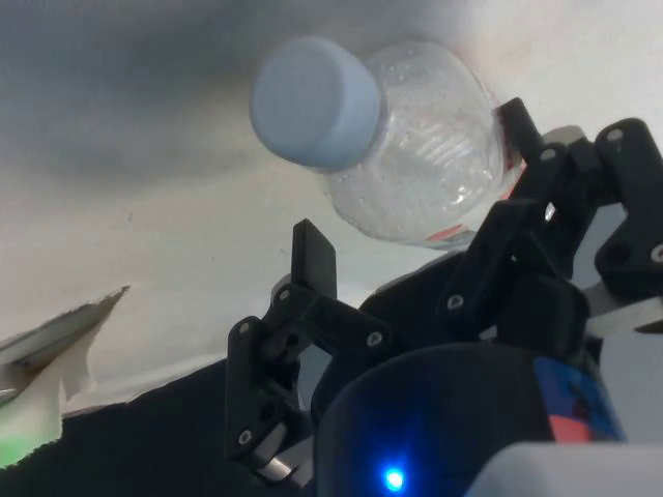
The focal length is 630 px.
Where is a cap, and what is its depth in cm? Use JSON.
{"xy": [316, 97], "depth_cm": 15.6}
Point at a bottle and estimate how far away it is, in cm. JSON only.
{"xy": [399, 129], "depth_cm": 18.0}
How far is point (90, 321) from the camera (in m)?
0.42
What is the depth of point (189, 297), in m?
0.46
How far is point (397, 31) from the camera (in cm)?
20.6
